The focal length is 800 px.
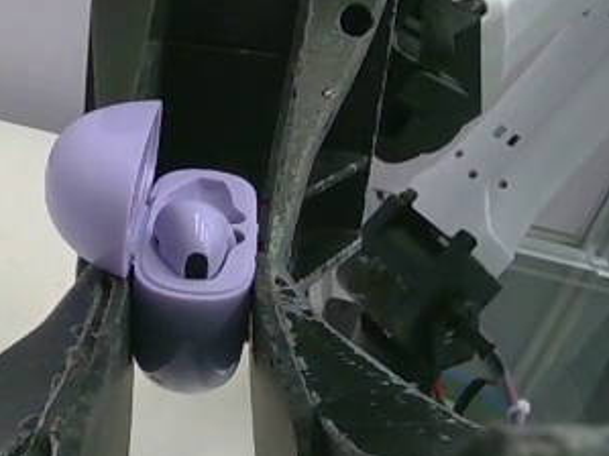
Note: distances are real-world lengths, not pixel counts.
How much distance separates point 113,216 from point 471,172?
0.384m

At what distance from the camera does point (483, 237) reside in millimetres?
477

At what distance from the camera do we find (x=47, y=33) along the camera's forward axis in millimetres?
736

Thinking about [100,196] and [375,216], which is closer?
[100,196]

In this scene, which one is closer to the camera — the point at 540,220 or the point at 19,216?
the point at 19,216

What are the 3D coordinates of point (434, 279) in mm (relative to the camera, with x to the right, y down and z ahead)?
(72, 29, 468)

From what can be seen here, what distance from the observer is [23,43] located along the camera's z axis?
740 millimetres

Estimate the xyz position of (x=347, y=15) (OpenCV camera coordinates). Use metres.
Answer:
(0.010, -0.051, 0.191)

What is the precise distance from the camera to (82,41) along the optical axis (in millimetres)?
742

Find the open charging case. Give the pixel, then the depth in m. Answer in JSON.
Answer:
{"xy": [194, 349], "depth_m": 0.132}

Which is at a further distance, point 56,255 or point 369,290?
point 56,255

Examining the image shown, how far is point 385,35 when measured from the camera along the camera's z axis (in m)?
0.207

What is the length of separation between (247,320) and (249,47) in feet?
0.335

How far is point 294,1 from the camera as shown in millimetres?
211

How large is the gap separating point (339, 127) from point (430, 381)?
328 mm

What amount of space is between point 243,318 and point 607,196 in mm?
766

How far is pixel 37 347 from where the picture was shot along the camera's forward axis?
9.7cm

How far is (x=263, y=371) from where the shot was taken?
0.110 metres
